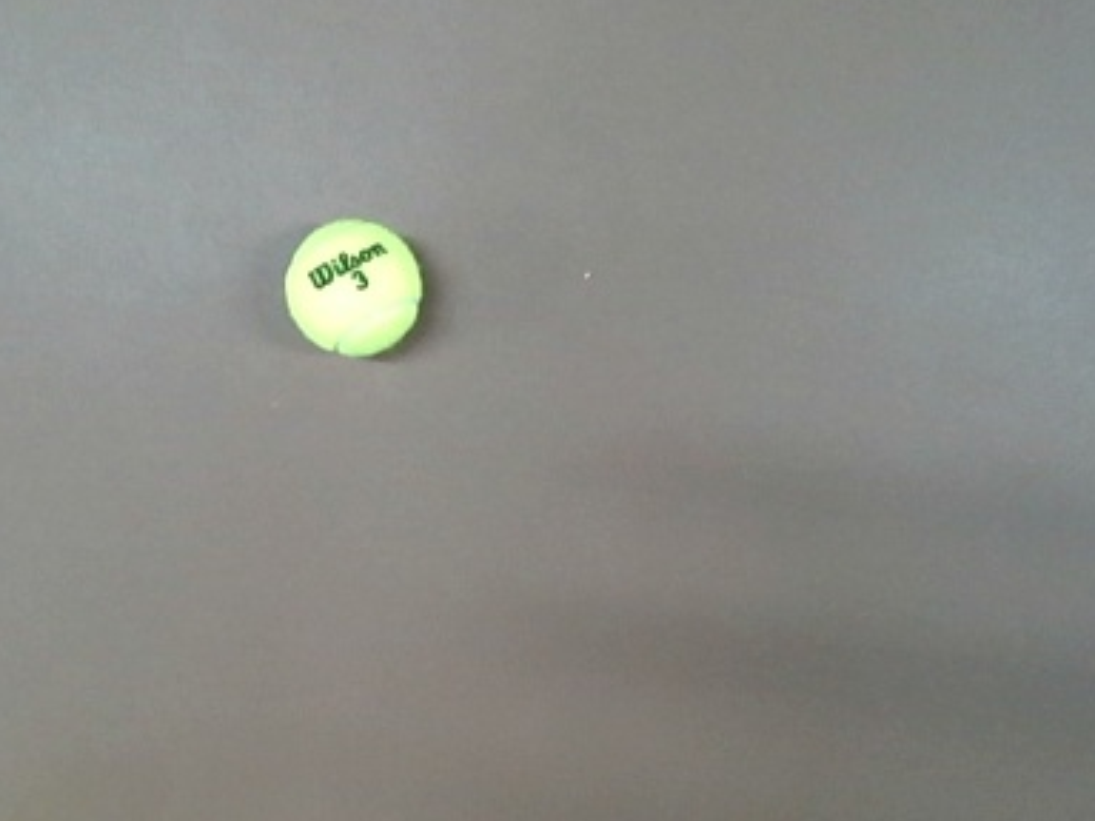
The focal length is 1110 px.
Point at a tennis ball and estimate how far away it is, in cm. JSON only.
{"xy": [355, 277], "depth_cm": 53.8}
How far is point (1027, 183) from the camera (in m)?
0.577
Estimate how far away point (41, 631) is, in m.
0.639
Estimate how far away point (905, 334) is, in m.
0.592
